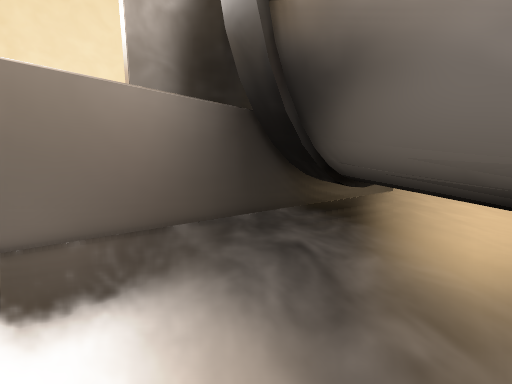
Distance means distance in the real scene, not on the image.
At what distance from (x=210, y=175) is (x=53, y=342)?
6.15 inches

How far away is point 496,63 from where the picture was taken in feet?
0.252

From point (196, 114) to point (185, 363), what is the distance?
0.606 ft

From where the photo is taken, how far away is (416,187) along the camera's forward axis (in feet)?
0.578

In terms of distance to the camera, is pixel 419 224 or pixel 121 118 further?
pixel 419 224

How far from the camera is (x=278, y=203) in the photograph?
0.276 m

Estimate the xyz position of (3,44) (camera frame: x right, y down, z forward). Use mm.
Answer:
(-2719, -1588, 1992)

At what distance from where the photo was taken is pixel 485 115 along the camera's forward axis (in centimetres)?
9.0

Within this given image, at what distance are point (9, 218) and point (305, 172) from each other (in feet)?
0.940

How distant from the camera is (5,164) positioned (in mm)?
125

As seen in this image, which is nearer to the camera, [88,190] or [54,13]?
[88,190]

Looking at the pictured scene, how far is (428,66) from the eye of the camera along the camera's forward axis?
91 millimetres

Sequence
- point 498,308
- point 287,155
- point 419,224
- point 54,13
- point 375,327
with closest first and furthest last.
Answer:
point 375,327
point 498,308
point 287,155
point 419,224
point 54,13

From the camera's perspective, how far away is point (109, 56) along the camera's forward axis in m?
2.462

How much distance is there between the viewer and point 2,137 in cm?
12.1

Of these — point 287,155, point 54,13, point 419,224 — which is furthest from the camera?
point 54,13

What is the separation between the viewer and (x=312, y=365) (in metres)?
0.079

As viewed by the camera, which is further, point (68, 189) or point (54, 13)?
point (54, 13)

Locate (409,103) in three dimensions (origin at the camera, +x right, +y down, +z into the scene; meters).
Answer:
(0.089, -0.052, 0.108)

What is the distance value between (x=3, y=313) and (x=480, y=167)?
271mm

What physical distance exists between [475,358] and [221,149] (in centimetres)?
22.4

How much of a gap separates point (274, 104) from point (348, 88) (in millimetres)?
68

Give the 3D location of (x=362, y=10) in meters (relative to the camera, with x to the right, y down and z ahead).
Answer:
(0.056, -0.095, 0.097)
